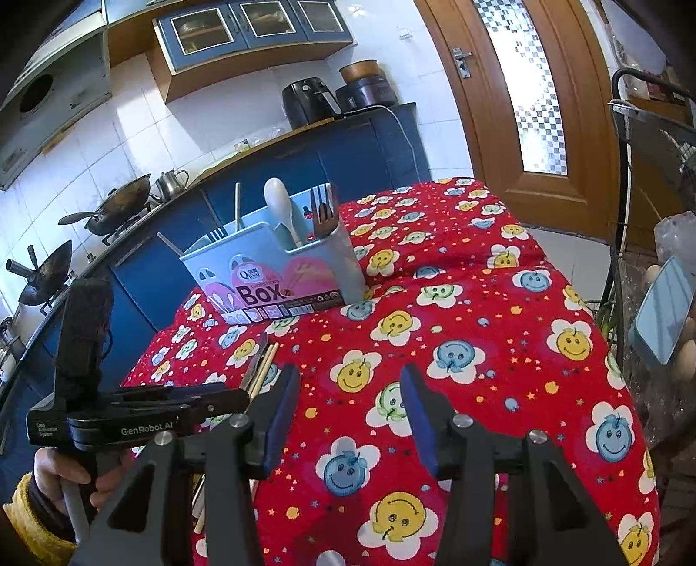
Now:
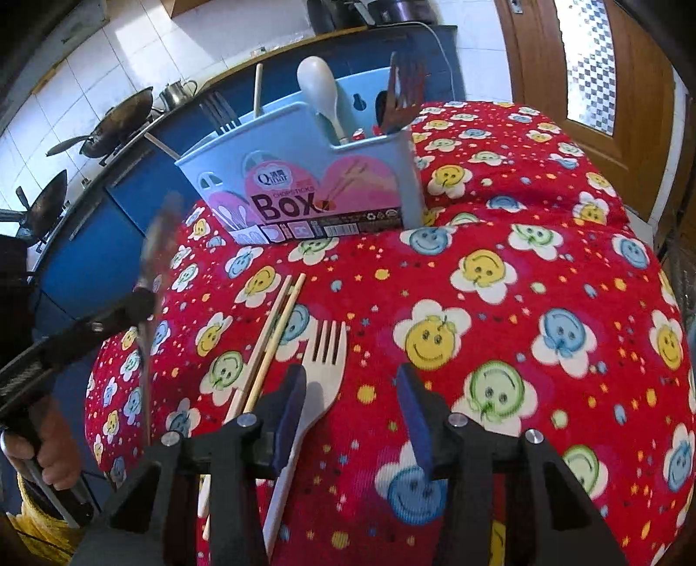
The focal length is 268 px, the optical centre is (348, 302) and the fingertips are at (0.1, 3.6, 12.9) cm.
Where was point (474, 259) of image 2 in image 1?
[390, 318]
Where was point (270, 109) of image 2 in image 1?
[246, 222]
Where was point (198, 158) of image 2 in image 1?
[196, 257]
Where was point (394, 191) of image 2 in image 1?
[332, 279]
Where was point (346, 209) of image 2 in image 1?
[301, 294]
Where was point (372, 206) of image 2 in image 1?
[319, 291]
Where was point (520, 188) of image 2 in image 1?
[438, 257]
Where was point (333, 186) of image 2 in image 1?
[290, 278]
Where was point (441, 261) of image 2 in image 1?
[366, 323]
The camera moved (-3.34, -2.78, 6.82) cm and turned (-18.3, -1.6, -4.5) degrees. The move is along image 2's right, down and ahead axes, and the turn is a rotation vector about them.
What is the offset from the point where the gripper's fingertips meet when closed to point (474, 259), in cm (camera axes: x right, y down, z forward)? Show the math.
Match in image 1: (390, 318)
Lens distortion: too large to triangulate
Estimated depth ≈ 14.7 cm
Right of the camera ≈ 7.6 cm
Down from the camera ≈ -2.6 cm
From the fingertips = (right, down, depth) - fingertips = (7.6, -2.6, 14.7) - (0.1, 3.6, 12.9) = (7.5, -6.2, 1.8) cm
If I closed now, would that point be between the fingertips? no
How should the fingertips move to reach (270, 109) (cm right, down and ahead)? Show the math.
Match in image 1: (246, 222)
Lens distortion: too large to triangulate
Estimated depth ≈ 17.4 cm
Right of the camera ≈ -6.6 cm
Down from the camera ≈ -16.2 cm
From the fingertips = (right, down, depth) - fingertips = (-6.6, -16.2, 17.4) - (0.1, 3.6, 12.9) = (-6.7, -19.8, 4.5) cm
If I closed now, would that point be between the fingertips? no
